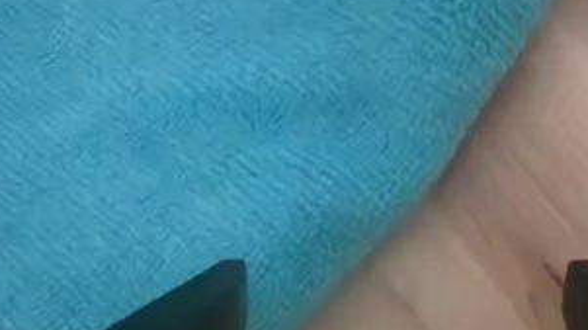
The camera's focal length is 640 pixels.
What's the depth to the surface at [528, 289]? (in cm)
Answer: 12.0cm.
I'd like the distance from the camera to the surface at [116, 202]. (in cm)
Answer: 13.7cm.
What is the distance between the camera and the surface at [506, 235]? (in cm)
Answer: 12.4cm.
Less than 5cm from the camera: is that where the surface at [239, 192] is? Yes or no?
Answer: No.
what is distance of the surface at [147, 291] to the camera
(in cm)
Answer: 13.2cm.
